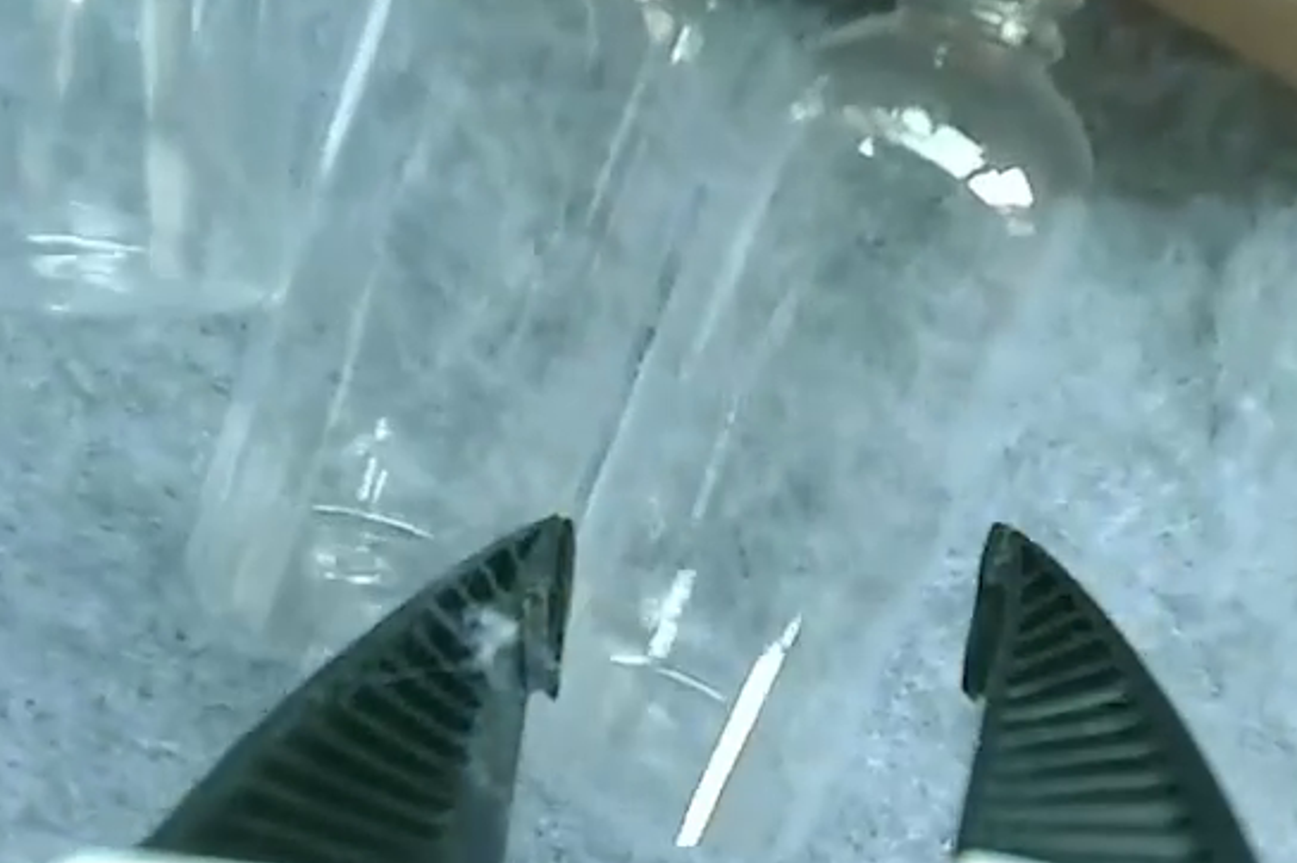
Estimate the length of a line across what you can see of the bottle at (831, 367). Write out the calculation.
True size ≈ 4.5 cm
Endpoints: (672, 303), (975, 425)
Apparent size = √((975 − 672)² + (425 − 303)²) = 327 px
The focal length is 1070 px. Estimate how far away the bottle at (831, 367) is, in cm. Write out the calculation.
Depth = focal length × true size ÷ apparent size = 1070 × 4.5 ÷ 327 = 14.7 cm
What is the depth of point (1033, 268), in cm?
14.4
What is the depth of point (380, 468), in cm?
15.2
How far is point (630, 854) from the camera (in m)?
0.17
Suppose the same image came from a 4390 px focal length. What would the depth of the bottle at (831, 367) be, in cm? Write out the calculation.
Depth = focal length × true size ÷ apparent size = 4390 × 4.5 ÷ 327 = 60.4 cm
